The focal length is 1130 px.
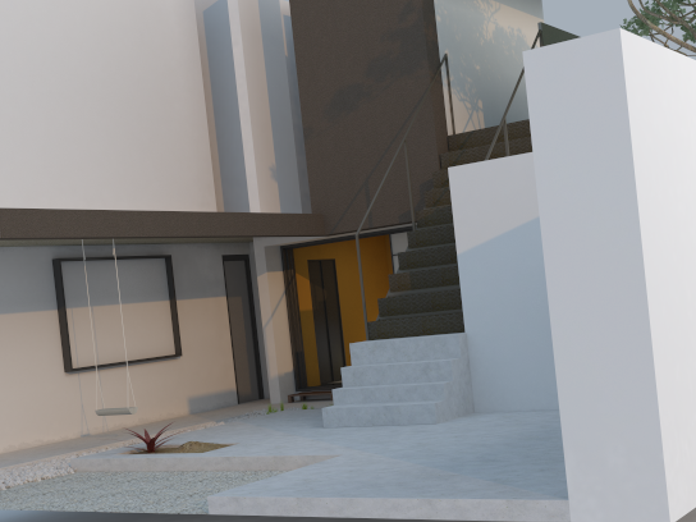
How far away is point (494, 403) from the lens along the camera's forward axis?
10290 mm

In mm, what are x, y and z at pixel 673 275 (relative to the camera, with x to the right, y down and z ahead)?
(1631, 81, 5882)

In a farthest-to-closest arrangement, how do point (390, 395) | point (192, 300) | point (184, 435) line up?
point (192, 300) > point (184, 435) > point (390, 395)

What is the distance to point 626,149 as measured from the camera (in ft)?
18.2

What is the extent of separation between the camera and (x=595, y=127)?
561 centimetres

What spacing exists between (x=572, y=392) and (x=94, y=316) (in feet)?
27.2

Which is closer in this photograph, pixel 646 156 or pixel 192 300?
pixel 646 156

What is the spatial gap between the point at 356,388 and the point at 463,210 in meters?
1.88

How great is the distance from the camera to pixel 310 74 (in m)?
13.8

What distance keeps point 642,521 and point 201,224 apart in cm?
705

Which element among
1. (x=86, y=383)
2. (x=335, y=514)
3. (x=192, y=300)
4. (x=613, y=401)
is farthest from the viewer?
(x=192, y=300)

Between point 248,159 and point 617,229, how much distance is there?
9.54 m

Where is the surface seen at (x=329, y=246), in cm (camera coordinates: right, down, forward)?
(-27, -20, 1592)

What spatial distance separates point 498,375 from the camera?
1027 cm

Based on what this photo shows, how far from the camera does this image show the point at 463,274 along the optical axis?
410 inches

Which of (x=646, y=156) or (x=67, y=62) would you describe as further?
(x=67, y=62)

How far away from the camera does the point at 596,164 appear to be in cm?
561

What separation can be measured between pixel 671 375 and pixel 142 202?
9.28 meters

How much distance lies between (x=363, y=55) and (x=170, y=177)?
2.95 meters

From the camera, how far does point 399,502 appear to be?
6201mm

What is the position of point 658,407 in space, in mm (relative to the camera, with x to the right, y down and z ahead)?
(1461, 697, 5472)

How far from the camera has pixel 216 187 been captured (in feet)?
52.4
